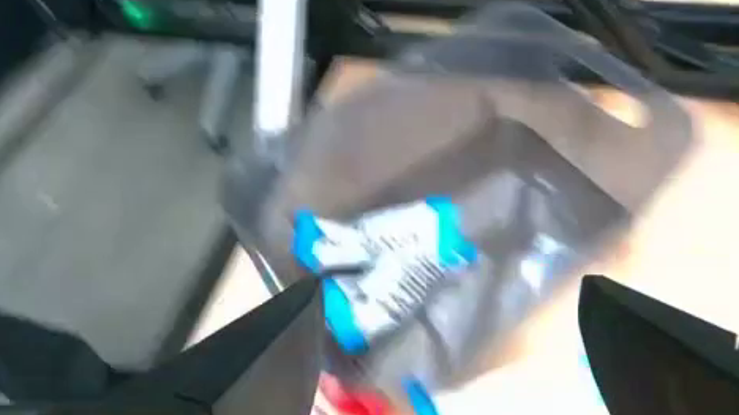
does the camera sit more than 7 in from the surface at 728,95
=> yes
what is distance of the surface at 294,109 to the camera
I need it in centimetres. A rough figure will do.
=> 36 cm
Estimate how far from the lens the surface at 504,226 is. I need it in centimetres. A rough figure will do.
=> 29 cm
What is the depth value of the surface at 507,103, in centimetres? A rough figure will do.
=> 34 cm
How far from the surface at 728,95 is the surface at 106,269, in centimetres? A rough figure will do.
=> 145 cm
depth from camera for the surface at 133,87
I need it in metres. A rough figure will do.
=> 1.82 m
